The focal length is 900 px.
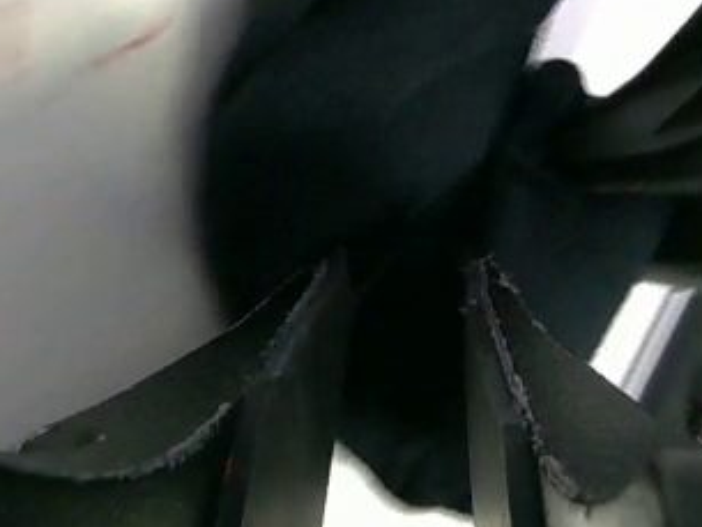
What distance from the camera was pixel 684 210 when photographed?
17.7 cm

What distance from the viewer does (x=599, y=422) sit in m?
0.08

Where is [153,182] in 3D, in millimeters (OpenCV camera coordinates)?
(-26, -11, 121)

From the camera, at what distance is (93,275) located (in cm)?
11.8

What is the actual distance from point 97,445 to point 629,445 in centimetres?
4.4

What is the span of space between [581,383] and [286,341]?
3.4 centimetres

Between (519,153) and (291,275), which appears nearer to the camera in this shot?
(291,275)

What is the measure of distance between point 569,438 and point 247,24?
7.5 centimetres

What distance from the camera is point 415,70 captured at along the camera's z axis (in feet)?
0.45

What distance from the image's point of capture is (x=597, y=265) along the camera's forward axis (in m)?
0.17

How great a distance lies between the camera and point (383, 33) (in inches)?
5.18

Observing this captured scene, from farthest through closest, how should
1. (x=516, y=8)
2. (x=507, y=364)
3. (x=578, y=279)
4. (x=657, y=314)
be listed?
(x=657, y=314)
(x=578, y=279)
(x=516, y=8)
(x=507, y=364)

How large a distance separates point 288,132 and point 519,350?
0.05m

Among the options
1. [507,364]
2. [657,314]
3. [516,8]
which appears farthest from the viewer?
[657,314]

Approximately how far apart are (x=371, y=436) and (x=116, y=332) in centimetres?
5.2

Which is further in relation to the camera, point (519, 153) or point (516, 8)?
point (519, 153)

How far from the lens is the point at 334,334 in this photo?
0.14 metres

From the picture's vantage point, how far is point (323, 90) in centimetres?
12.7

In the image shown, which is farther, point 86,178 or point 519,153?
point 519,153

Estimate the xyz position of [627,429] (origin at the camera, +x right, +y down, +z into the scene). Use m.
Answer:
(0.025, 0.015, 0.080)

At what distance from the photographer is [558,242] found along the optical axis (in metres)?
0.17

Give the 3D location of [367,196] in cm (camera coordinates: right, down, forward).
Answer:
(0.3, -1.0, 13.8)

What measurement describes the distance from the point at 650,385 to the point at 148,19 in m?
0.29
